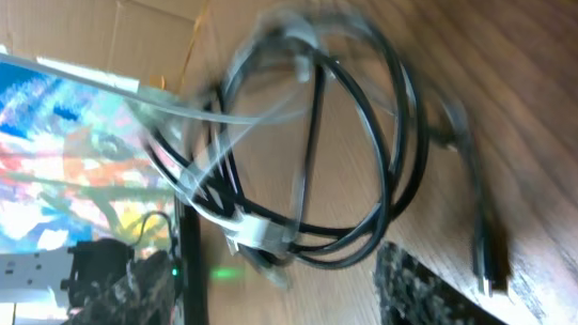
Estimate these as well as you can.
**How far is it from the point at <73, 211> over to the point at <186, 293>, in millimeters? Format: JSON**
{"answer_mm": 939}

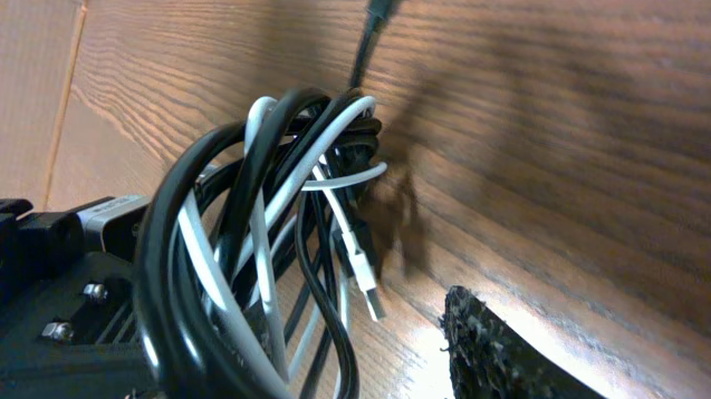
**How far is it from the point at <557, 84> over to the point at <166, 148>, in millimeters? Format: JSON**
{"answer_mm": 297}

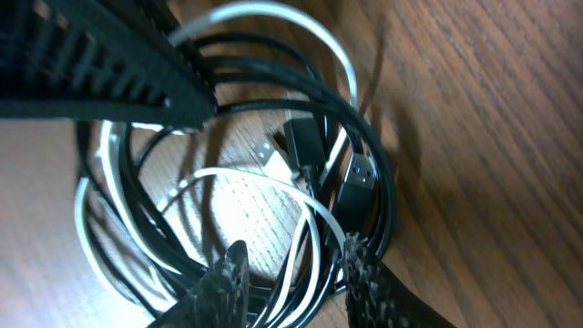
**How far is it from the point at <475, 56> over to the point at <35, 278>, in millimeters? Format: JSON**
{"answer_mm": 275}

